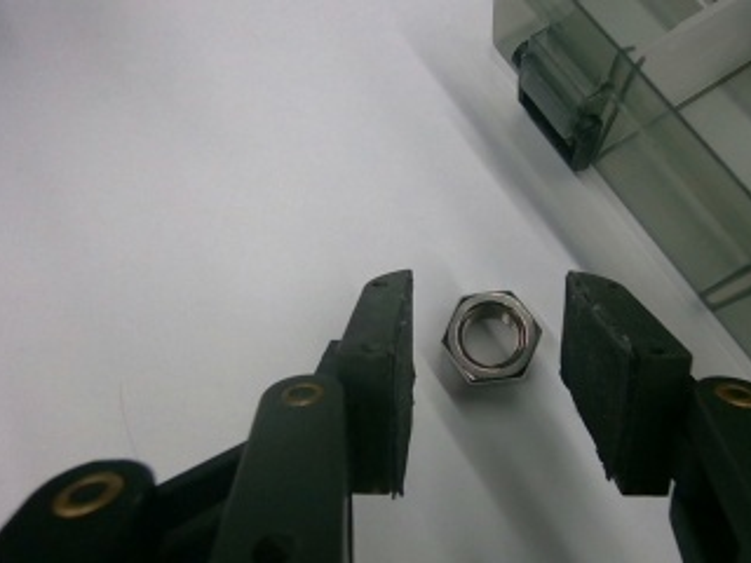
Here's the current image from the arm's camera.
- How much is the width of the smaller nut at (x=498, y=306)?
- 2.1 cm
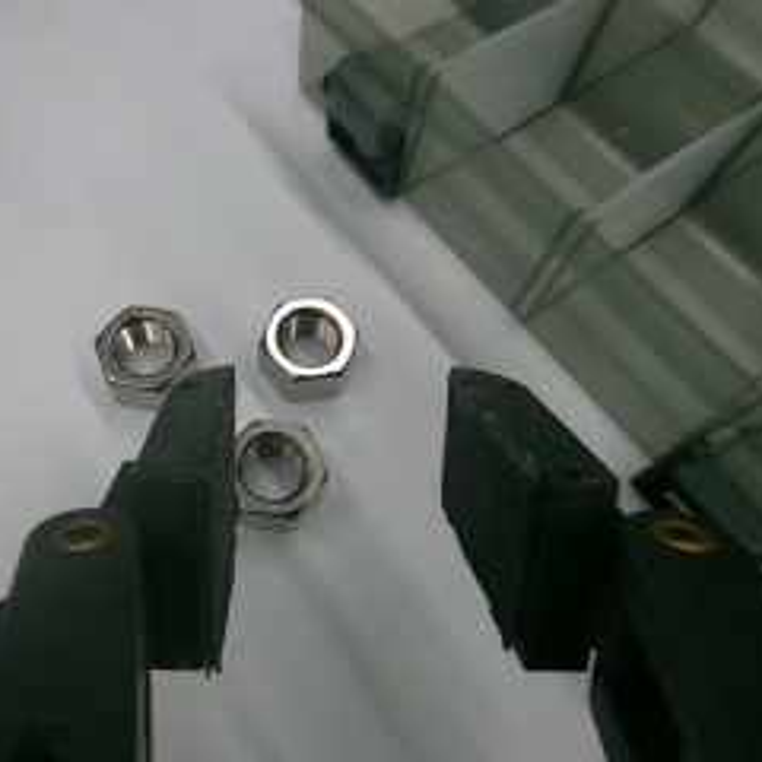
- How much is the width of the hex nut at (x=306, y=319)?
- 2.1 cm
